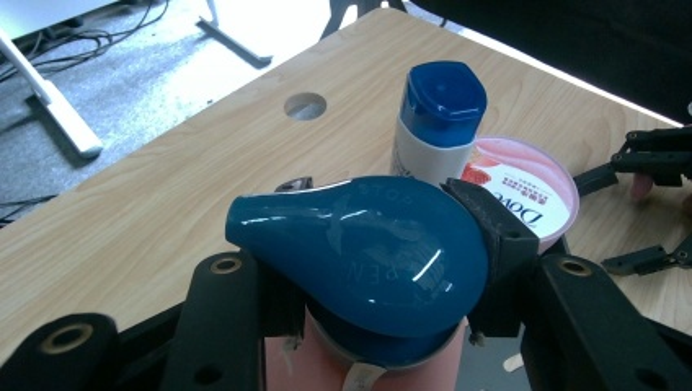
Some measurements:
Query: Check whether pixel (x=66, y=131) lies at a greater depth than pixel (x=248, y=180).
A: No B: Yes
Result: B
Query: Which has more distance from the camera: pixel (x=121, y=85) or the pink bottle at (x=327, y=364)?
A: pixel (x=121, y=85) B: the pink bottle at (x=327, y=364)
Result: A
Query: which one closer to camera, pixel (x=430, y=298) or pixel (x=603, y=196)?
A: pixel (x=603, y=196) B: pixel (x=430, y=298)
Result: B
